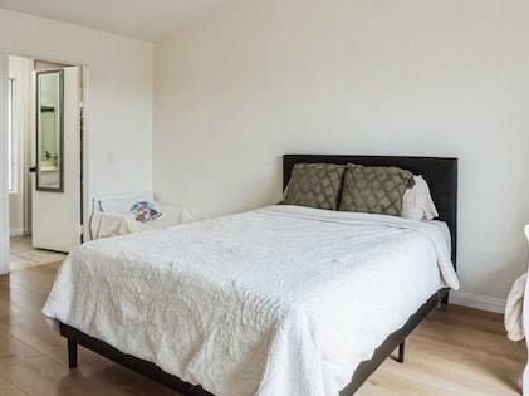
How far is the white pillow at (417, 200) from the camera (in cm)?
319.3
